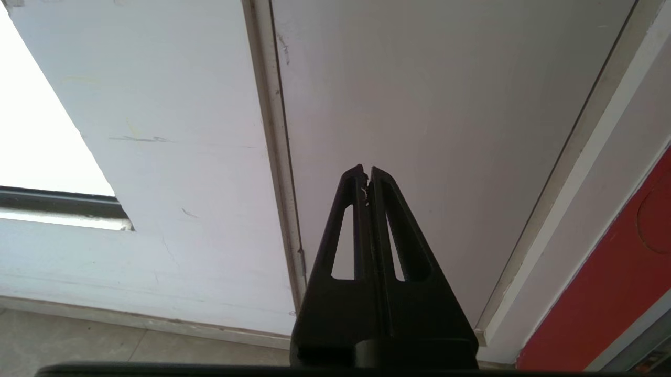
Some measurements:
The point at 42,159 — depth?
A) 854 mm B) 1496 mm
A
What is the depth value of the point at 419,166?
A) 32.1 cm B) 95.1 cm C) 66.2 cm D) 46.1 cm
C
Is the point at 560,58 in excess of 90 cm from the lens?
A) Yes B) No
B
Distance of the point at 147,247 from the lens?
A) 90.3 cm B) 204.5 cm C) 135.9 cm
A
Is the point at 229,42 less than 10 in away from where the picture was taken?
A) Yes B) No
B
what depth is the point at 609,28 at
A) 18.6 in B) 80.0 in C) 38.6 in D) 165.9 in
A
